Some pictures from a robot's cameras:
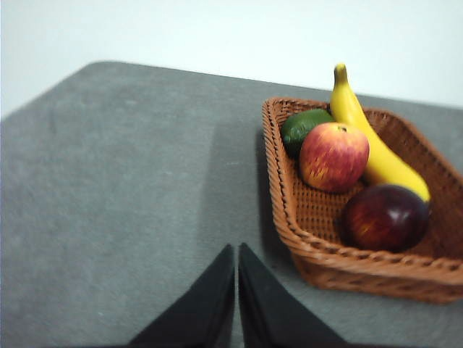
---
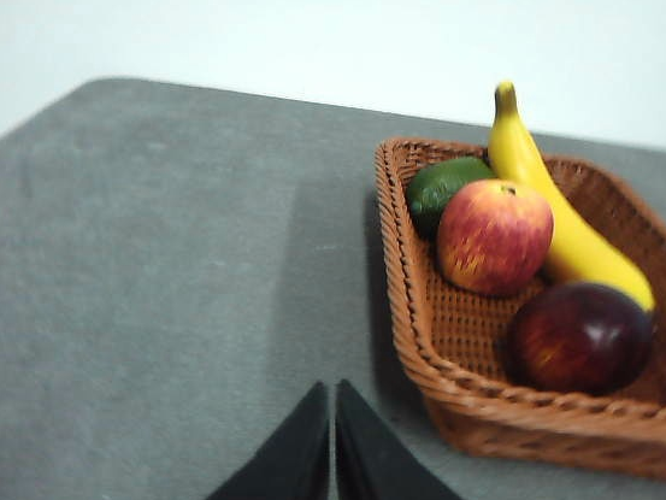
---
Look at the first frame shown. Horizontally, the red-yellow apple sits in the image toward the right.
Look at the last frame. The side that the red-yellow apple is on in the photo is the right.
